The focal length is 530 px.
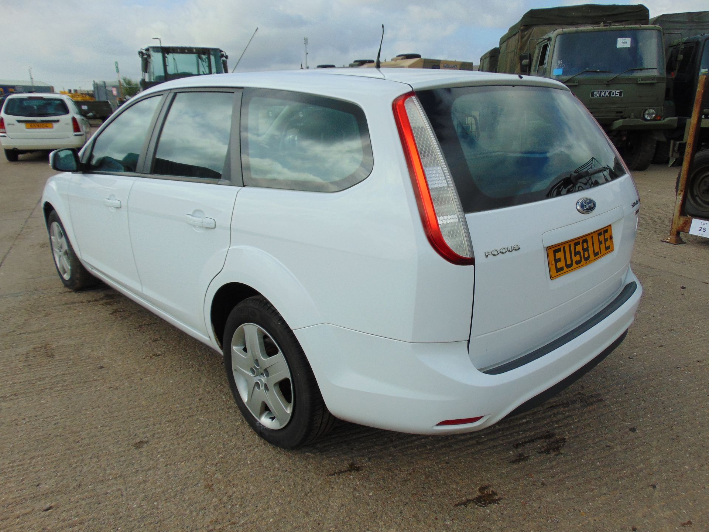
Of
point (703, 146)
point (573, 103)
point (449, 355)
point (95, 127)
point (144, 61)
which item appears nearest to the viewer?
point (449, 355)

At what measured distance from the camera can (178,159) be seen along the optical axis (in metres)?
2.73

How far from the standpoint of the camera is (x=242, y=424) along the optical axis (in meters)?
2.59

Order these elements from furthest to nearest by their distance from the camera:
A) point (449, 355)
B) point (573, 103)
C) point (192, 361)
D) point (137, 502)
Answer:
1. point (192, 361)
2. point (573, 103)
3. point (137, 502)
4. point (449, 355)

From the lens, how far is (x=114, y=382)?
2.96m

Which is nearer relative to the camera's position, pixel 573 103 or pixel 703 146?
pixel 573 103

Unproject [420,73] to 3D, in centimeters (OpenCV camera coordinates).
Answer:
(26, -76, 211)

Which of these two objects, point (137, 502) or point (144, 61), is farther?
point (144, 61)

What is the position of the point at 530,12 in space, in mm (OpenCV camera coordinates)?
(3739, -5376, 11328)

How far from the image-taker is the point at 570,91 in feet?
8.26

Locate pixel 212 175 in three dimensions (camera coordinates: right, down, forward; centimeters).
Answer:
(-66, -42, 246)

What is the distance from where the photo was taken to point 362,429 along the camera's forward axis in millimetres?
2564

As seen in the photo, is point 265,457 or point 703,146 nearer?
point 265,457

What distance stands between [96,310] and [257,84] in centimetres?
248

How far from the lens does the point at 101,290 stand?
174 inches

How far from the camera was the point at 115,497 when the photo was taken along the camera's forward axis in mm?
2111

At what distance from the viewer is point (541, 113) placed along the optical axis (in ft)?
7.30

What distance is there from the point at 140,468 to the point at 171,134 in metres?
1.67

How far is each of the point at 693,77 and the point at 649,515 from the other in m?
10.8

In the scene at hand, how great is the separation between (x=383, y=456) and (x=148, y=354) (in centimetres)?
171

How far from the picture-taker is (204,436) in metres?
2.49

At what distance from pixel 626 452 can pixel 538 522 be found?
651mm

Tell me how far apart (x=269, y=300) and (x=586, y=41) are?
30.4 feet
